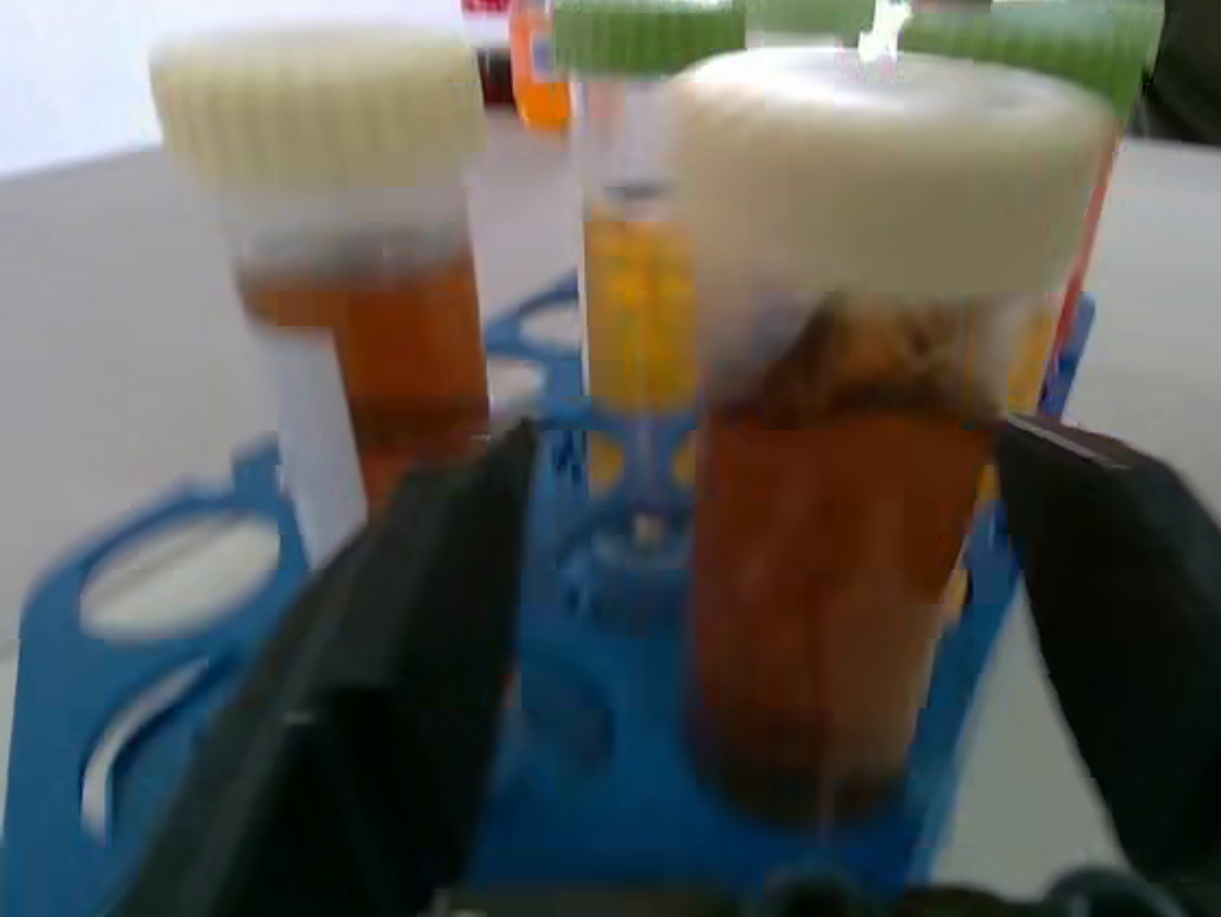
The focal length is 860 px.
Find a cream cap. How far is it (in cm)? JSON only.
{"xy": [296, 107], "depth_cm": 8.5}
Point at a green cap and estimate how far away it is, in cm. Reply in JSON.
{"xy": [605, 35], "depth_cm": 14.1}
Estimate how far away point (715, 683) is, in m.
0.101
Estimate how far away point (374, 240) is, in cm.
9.4
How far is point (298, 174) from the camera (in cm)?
8.8
